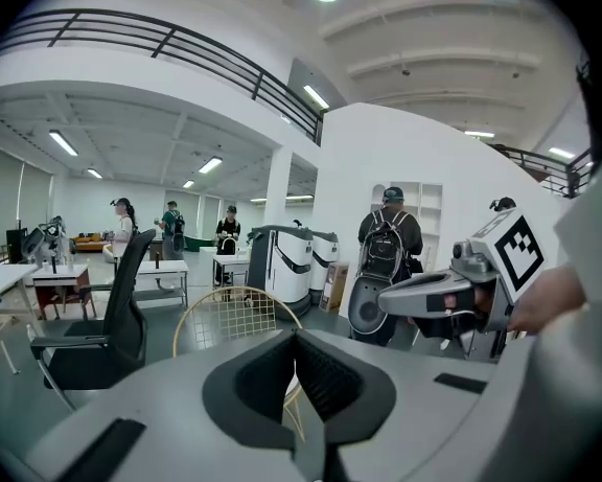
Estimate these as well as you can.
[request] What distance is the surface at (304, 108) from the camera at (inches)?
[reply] 104.7 inches
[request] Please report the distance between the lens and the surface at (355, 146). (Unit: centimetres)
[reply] 240.5 centimetres
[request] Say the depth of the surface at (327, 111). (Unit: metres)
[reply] 3.058 metres
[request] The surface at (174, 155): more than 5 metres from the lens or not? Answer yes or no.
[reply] No
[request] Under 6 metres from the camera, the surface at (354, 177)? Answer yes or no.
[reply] Yes
